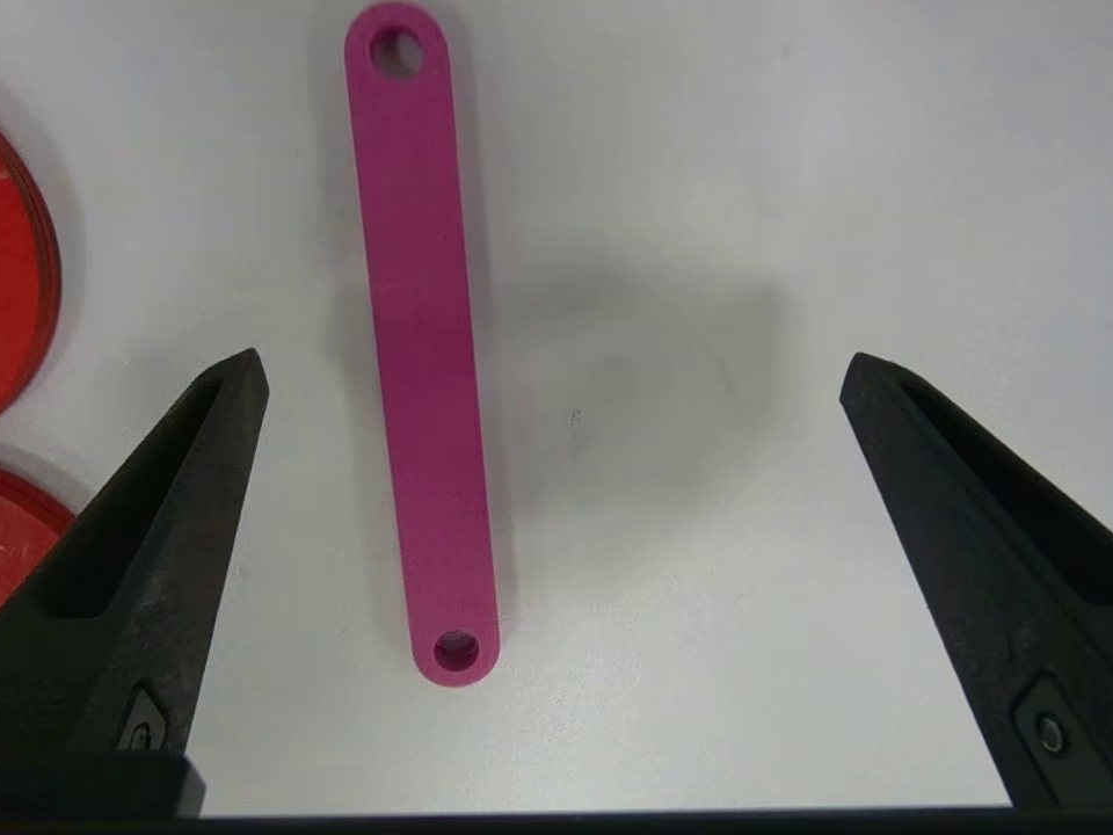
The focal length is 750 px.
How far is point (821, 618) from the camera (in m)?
0.167
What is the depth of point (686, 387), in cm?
15.3
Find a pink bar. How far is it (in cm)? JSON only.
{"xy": [422, 349], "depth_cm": 14.1}
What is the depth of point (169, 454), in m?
0.095
